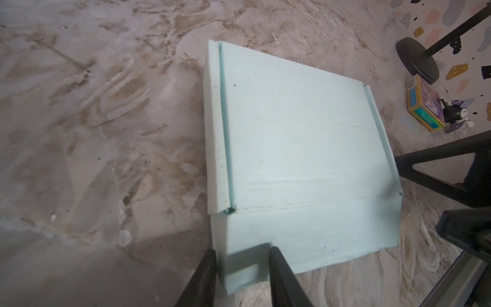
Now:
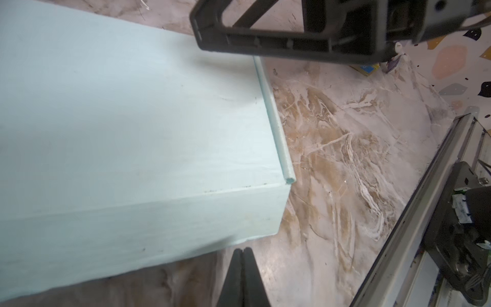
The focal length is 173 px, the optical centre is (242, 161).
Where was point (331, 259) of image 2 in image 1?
[396, 275]
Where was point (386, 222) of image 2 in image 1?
[441, 263]
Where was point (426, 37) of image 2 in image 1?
moved
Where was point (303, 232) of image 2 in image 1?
hidden
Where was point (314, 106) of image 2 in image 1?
hidden
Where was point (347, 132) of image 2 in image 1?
hidden
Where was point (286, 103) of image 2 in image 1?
hidden
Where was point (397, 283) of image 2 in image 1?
out of view
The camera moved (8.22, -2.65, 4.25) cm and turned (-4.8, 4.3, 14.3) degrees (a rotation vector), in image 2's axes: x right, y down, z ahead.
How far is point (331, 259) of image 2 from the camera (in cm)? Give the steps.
Same point in image 1: (396, 275)
Lens distortion: small, but non-square pixels can throw off triangulation
Estimated depth ~ 14.4 cm
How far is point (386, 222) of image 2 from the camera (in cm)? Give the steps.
Same point in image 1: (441, 263)
Lens distortion: small, but non-square pixels can throw off triangulation
Estimated depth ~ 18.2 cm
